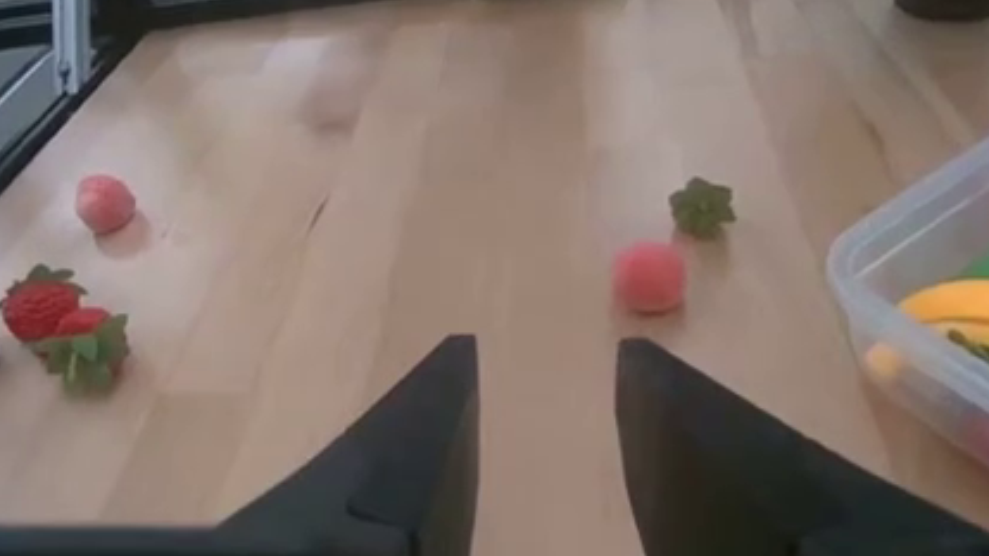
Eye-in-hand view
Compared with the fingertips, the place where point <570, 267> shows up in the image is higher.
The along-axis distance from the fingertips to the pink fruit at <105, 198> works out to 32.1 cm.
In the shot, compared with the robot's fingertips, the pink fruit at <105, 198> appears higher.
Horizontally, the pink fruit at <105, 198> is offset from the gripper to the left.
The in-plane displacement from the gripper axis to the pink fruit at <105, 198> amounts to 21.9 cm left and 6.1 cm down.
